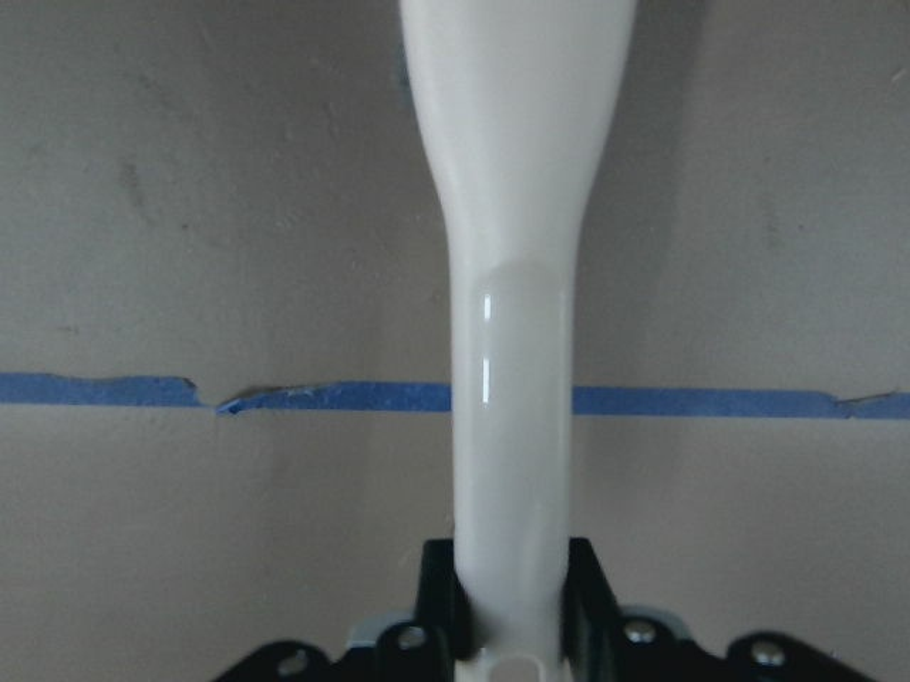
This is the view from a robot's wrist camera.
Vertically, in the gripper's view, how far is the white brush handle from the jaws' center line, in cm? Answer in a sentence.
Go 10.6 cm up.

